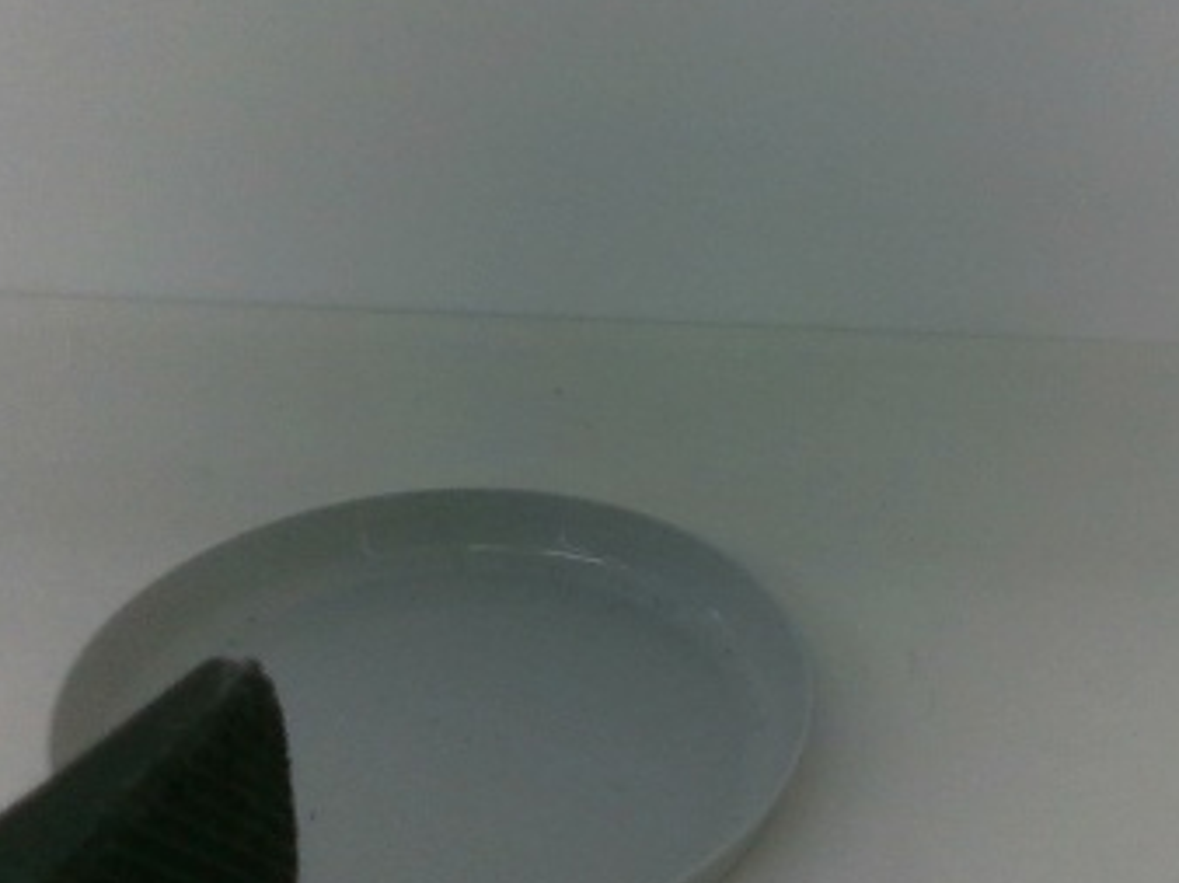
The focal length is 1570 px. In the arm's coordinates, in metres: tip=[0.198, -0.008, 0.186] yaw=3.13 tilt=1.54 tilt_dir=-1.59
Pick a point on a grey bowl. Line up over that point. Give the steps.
Grey bowl: pixel (441, 731)
Going straight down, the gripper lands: below the image
Gap right in the image ≈ -0.066 m
Gap up in the image ≈ 0.241 m
Image right, in the arm's axes = (cos(yaw), sin(yaw)) = (cos(3.13), sin(3.13)) = (-1.000, 0.012)
Image up, in the arm's axes = (-sin(yaw), cos(yaw)) = (-0.012, -1.000)
Move = gap right * image right + gap up * image up = -0.066 * (-1.000, 0.012) + 0.241 * (-0.012, -1.000) = (0.063, -0.242) m
Target = tip + move = (0.198, -0.008) + (0.063, -0.242) = (0.261, -0.250) m
Length of the move = sqrt(0.063^2 + (-0.242)^2) = 0.250 m
Already lined up (within 0.02 m)? 0.250 >= 0.02, so no
